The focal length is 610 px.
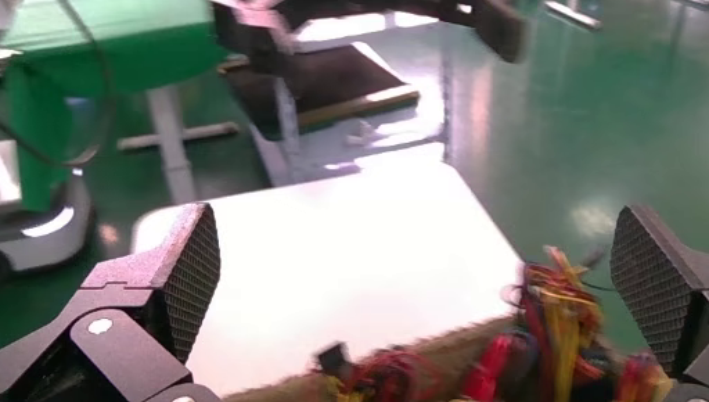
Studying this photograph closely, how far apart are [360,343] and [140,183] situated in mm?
1885

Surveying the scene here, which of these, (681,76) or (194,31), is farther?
(681,76)

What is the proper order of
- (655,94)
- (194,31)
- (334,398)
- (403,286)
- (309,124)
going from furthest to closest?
1. (655,94)
2. (309,124)
3. (194,31)
4. (403,286)
5. (334,398)

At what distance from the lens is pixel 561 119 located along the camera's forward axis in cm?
266.4

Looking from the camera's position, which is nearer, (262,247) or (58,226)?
(262,247)

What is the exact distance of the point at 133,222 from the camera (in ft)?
7.358

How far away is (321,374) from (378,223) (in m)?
0.600

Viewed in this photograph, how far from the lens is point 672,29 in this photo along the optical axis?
3522mm

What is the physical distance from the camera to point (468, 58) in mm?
3307

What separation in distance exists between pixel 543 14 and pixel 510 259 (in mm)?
3351

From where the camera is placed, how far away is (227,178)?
7.669 feet

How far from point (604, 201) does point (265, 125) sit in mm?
1235

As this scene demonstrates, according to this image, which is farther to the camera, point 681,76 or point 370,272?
point 681,76

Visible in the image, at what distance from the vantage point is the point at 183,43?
1.313m

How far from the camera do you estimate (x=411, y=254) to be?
0.947 metres

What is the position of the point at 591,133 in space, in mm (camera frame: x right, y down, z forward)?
(1016, -288, 2536)

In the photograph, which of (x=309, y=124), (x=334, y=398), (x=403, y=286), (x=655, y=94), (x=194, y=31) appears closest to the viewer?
(x=334, y=398)

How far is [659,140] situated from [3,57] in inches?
91.77

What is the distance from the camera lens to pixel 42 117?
1.374m

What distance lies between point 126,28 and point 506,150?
1.609 m

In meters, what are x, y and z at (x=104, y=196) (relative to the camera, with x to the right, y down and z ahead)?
(-0.976, -0.021, 2.394)

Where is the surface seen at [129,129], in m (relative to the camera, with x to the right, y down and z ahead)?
(-1.014, -0.324, 2.753)

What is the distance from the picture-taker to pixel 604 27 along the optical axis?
3.623 meters
